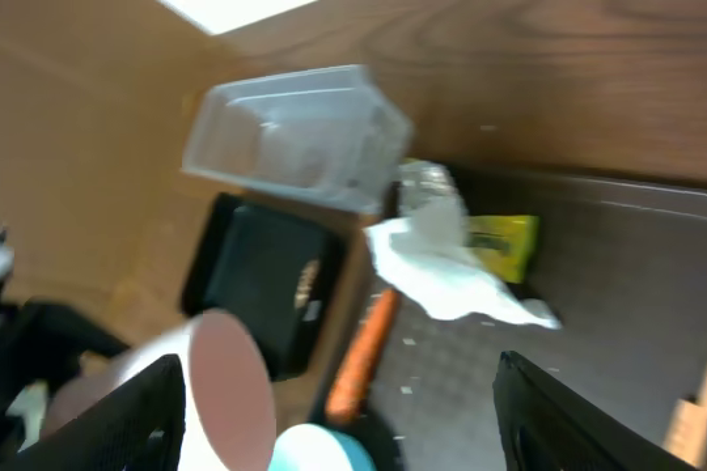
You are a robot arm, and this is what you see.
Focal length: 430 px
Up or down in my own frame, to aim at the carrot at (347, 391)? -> Down
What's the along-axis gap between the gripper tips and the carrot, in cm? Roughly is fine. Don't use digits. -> Twenty-two centimetres
